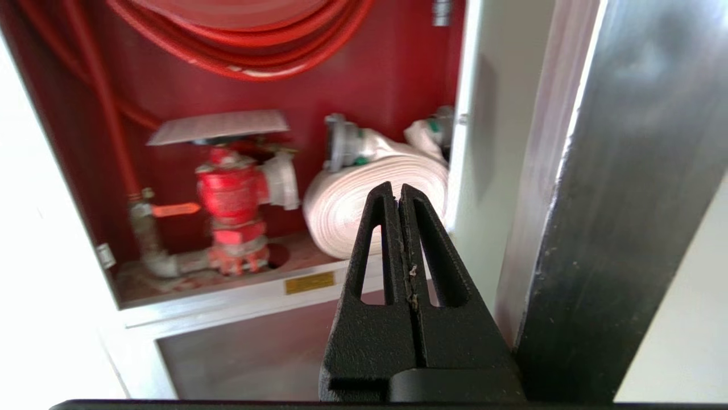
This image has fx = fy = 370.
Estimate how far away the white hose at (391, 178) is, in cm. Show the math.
True size ≈ 28.0 cm
Edge pixels: (304, 215), (441, 158)
Size in pixels = √((441 − 304)² + (215 − 158)²) = 148 px
Distance = focal length × true size / size in pixels = 370 × 28.0 / 148 = 70.0 cm
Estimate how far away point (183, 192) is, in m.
0.694
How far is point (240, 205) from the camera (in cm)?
61.9
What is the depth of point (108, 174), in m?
0.597
